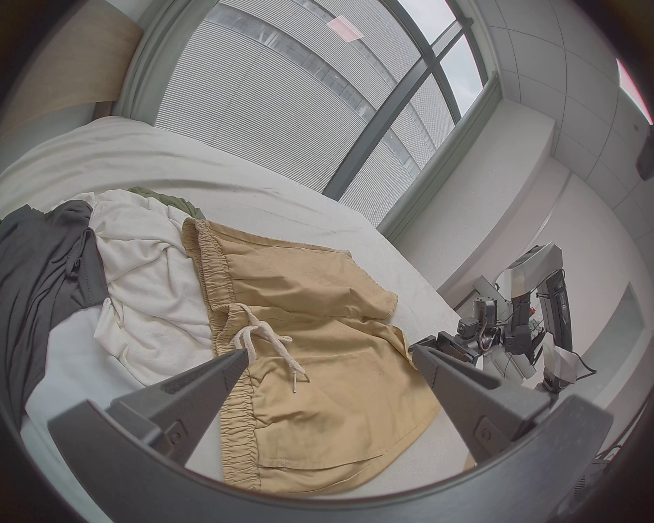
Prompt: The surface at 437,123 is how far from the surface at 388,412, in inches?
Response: 81.3 inches.

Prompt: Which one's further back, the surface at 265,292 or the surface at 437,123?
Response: The surface at 437,123.

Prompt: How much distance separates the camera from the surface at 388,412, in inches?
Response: 8.0 inches.

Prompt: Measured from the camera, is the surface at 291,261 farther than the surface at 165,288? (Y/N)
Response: Y.

